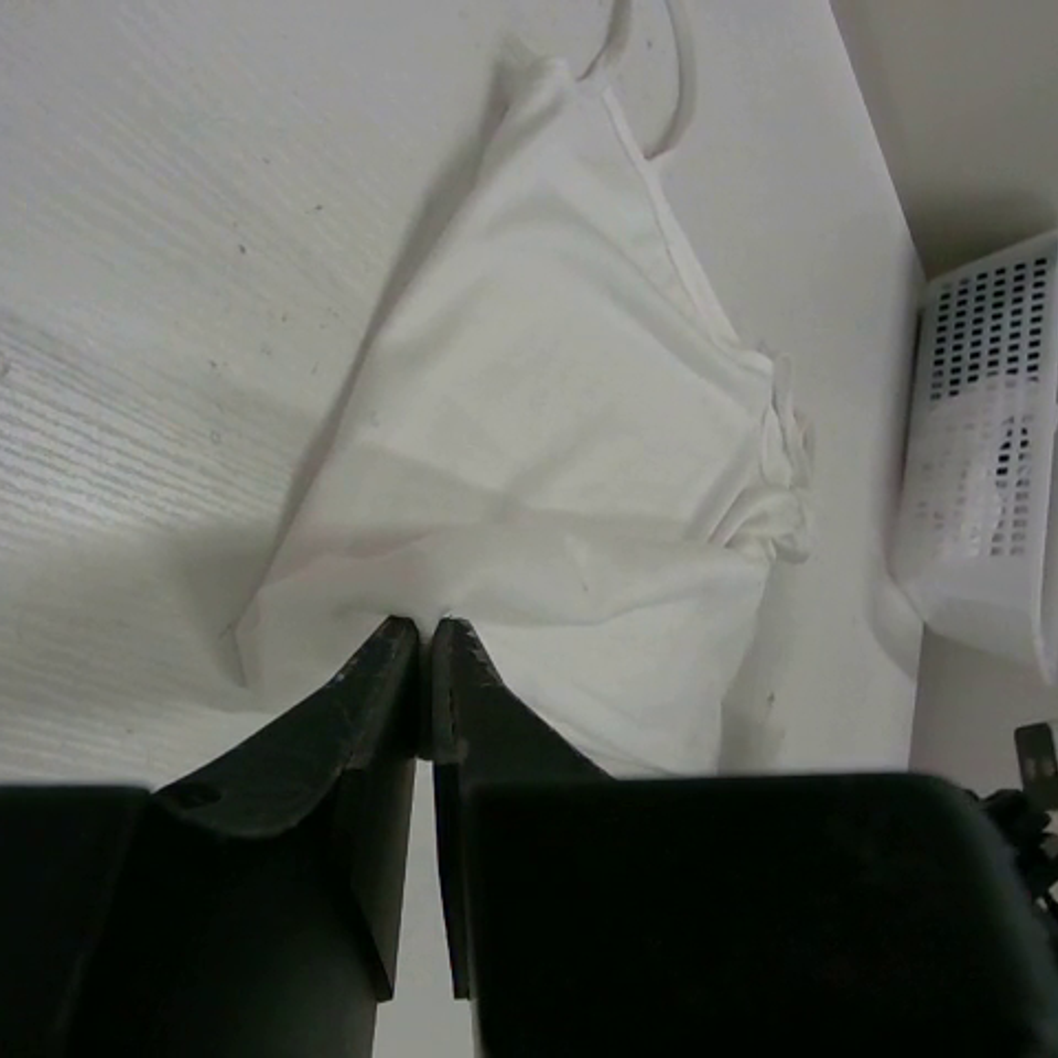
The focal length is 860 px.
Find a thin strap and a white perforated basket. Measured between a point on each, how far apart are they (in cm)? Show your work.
Thin strap: at (679, 38), depth ≈ 37.2 cm
White perforated basket: at (984, 512), depth ≈ 63.8 cm
Gap across the image ≈ 35.9 cm
Depth gap = 63.8 − 37.2 = 26.6 cm
Total distance = √(gap across the image² + depth gap²) = √(35.9² + 26.6²) = 44.7 cm
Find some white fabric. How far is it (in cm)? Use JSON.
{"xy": [567, 468], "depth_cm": 31.3}
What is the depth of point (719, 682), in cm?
42.8
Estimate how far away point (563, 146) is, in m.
0.30
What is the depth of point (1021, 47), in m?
0.56
